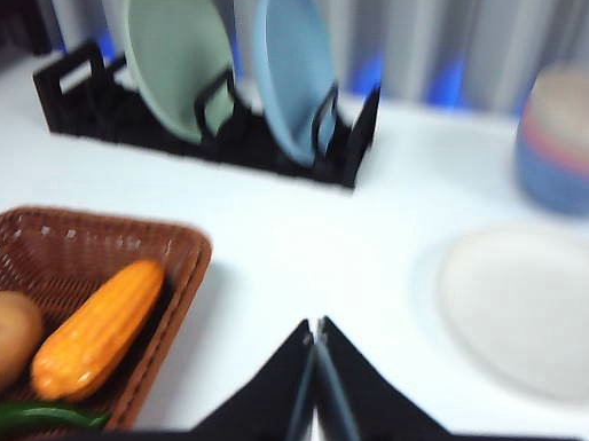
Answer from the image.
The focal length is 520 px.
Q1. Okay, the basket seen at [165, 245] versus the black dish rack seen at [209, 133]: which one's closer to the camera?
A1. The basket is closer to the camera.

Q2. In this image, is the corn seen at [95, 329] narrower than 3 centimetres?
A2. No.

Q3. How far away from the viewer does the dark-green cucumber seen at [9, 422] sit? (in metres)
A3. Depth: 0.331 metres.

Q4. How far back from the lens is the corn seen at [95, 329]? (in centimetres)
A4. 36.0 centimetres.

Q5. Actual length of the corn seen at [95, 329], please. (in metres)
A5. I make the corn seen at [95, 329] about 0.133 metres.

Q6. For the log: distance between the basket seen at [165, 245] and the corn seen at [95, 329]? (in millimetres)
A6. roughly 104 millimetres

